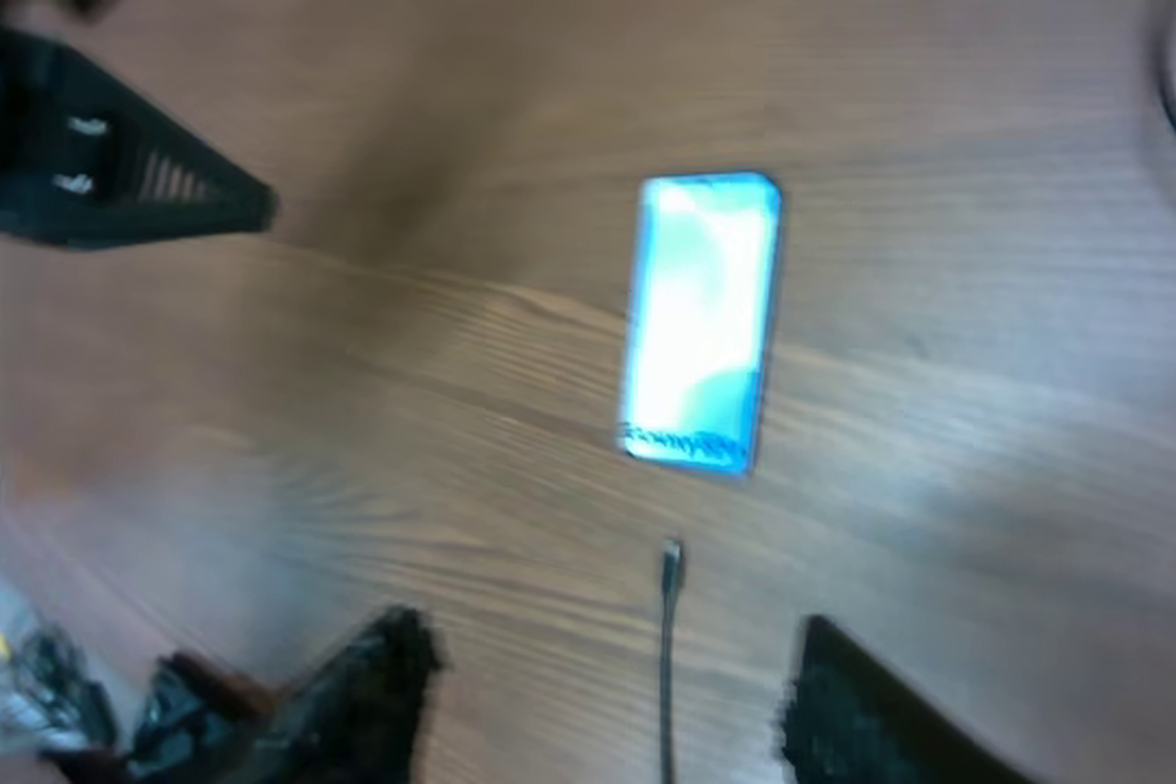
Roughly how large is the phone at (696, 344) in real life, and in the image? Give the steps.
True size ≈ 16.0 cm
Edge pixels: (685, 464), (714, 174)
Size in the image = √((714 − 685)² + (464 − 174)²) = 291 px
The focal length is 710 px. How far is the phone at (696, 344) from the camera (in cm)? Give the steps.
Depth = focal length × true size ÷ size in the image = 710 × 16.0 ÷ 291 = 39.0 cm
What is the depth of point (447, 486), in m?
0.48
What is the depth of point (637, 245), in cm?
41.8
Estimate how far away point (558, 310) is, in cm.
44.3
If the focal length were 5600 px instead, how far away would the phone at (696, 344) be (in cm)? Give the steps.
Depth = focal length × true size ÷ size in the image = 5600 × 16.0 ÷ 291 = 307.9 cm
